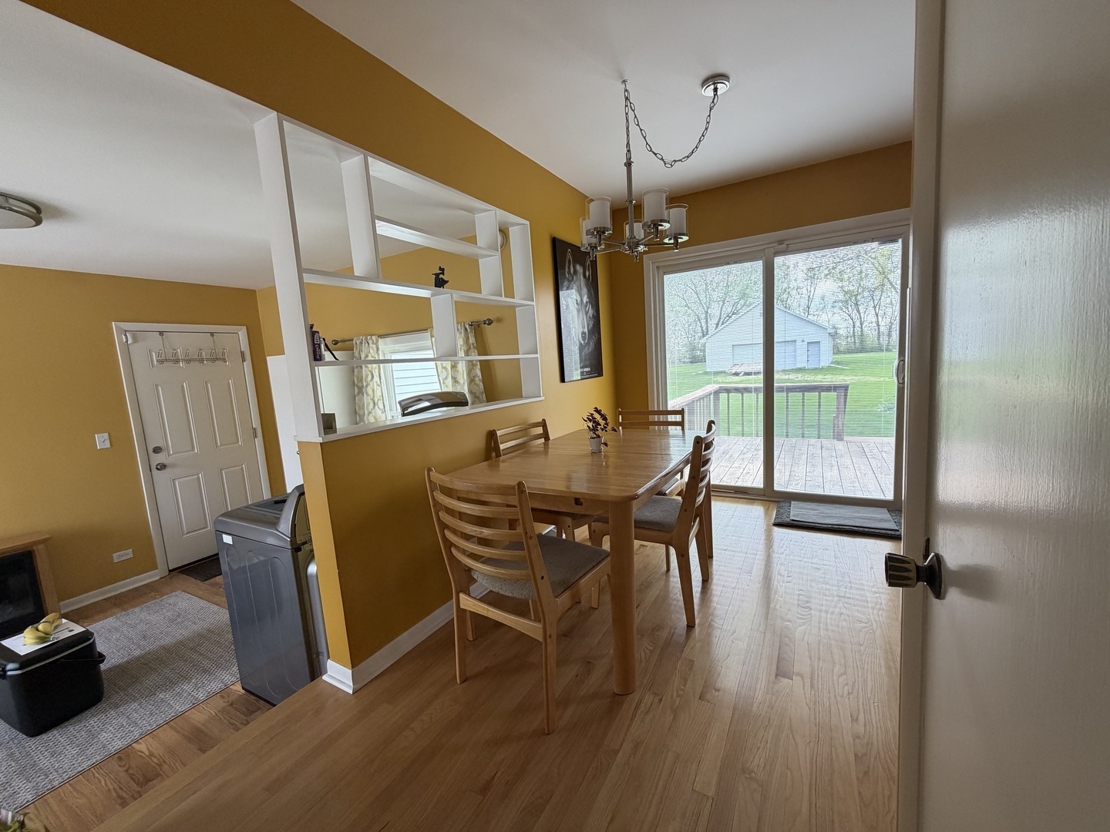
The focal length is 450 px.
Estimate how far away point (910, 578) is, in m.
0.601
